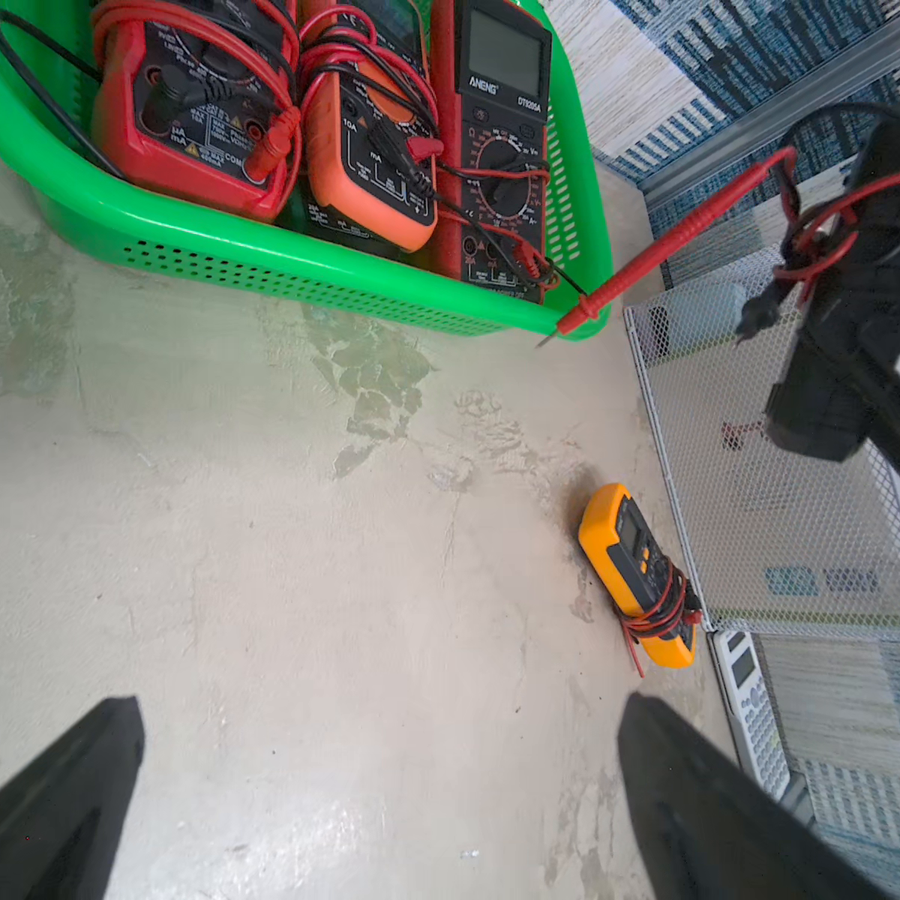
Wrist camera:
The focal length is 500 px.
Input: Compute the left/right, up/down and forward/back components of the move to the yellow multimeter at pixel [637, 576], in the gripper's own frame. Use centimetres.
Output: right 19.8 / down 18.0 / forward 24.2
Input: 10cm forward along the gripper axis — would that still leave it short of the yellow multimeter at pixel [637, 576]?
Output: Yep
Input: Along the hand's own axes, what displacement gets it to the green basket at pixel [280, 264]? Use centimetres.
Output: left 4.0 / up 5.5 / forward 14.2
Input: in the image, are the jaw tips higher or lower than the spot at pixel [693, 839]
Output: Higher
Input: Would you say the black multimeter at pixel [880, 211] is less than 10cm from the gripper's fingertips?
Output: Nope
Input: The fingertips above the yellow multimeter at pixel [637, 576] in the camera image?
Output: Nope
